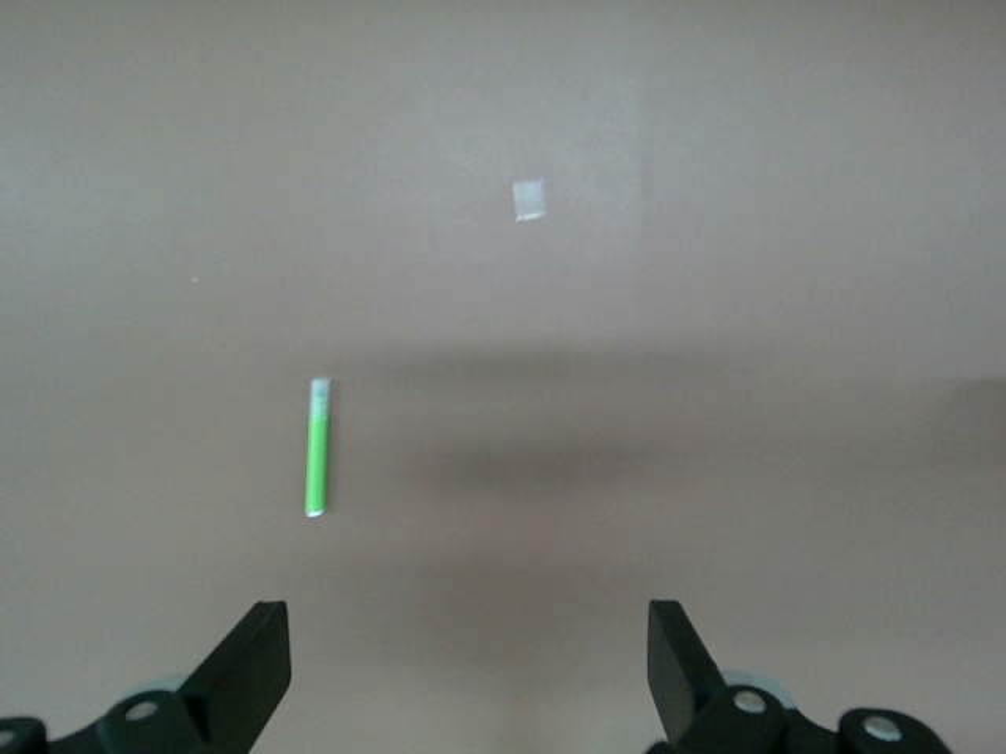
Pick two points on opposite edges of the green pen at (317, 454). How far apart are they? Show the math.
True size ≈ 13.3 cm
Edges: (315, 516), (321, 379)
Size in the image = √((321 − 315)² + (516 − 379)²) = 137 px
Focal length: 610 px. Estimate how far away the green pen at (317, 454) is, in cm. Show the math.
Depth = focal length × true size ÷ size in the image = 610 × 13.3 ÷ 137 = 59.2 cm
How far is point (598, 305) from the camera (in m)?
0.52
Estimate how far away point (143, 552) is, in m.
0.61
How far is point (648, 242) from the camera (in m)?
0.51
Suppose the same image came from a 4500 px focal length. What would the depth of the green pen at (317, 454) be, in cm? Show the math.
Depth = focal length × true size ÷ size in the image = 4500 × 13.3 ÷ 137 = 436.9 cm
